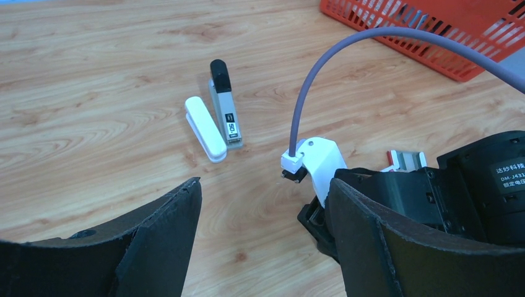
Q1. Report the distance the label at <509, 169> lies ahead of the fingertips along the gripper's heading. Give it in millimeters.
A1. 18 millimeters

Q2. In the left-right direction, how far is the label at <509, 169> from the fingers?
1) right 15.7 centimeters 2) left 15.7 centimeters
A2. 1)

